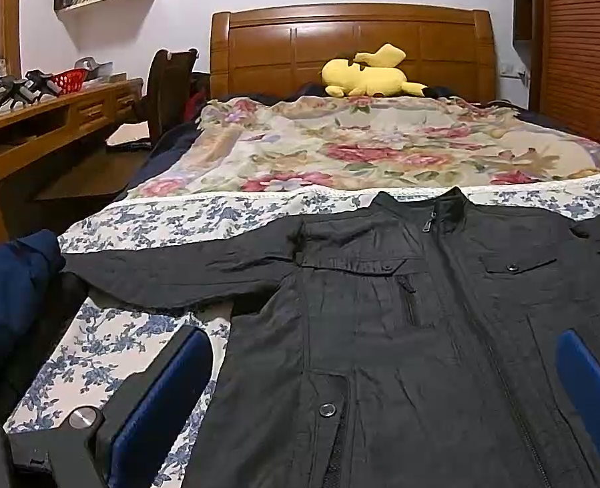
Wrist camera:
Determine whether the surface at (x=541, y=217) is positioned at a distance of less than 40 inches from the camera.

Yes.

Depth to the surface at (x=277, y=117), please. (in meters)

1.522 meters.

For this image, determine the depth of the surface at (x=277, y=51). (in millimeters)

1799 millimeters.

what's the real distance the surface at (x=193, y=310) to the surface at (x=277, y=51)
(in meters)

1.636 meters.

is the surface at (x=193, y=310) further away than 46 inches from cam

No.

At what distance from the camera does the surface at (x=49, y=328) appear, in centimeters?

41.0 centimeters.

